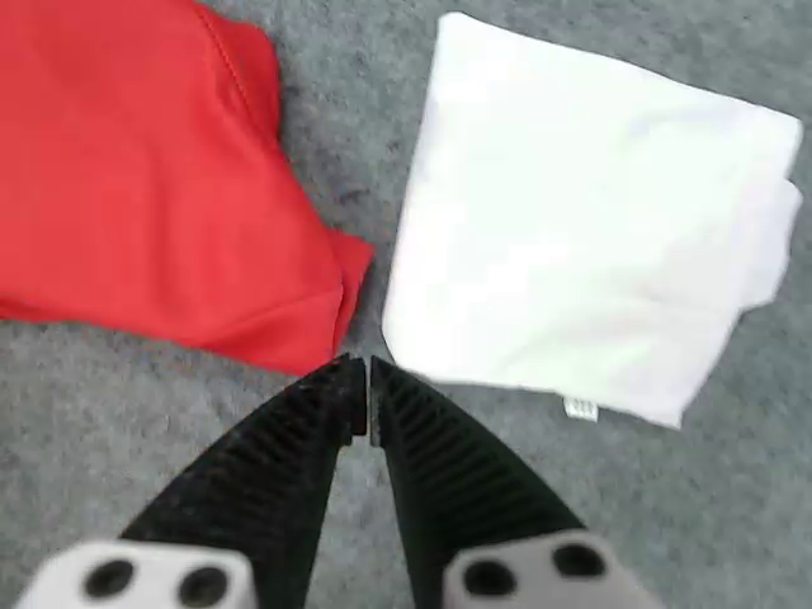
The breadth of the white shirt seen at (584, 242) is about 0.172 m.
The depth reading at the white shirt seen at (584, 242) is 0.238 m.
